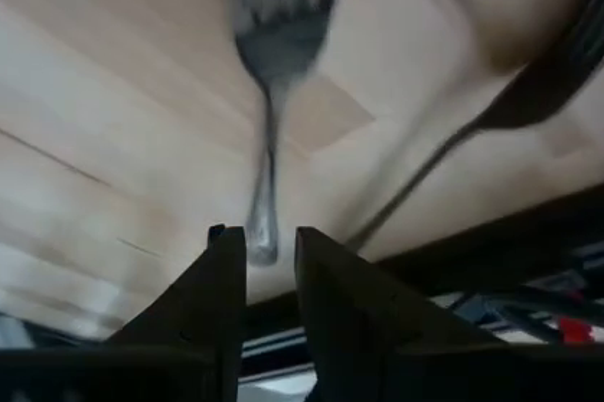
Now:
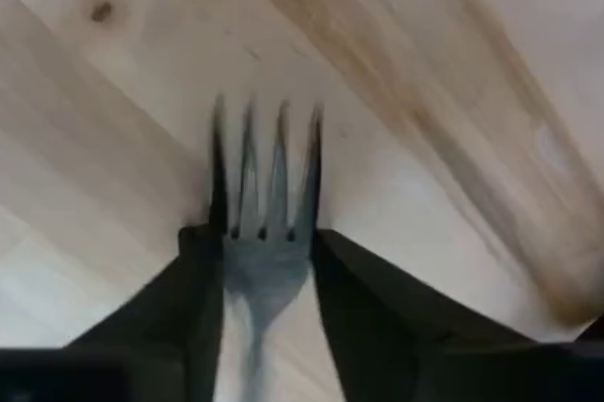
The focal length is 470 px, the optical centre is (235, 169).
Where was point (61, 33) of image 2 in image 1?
out of view
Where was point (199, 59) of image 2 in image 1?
out of view
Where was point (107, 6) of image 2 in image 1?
out of view
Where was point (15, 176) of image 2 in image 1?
out of view
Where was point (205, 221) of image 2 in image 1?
moved
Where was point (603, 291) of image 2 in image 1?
[537, 29]
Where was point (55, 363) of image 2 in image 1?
on the gripper
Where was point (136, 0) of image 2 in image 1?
out of view
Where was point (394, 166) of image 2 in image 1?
out of view
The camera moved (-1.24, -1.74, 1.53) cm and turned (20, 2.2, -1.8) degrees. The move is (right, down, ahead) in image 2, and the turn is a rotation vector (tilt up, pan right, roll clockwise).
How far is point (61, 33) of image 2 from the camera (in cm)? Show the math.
Match in image 1: out of view, so can't triangulate
Estimated depth ≈ 7.5 cm
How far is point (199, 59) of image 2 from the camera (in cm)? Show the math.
Match in image 1: out of view, so can't triangulate
Estimated depth ≈ 7.5 cm
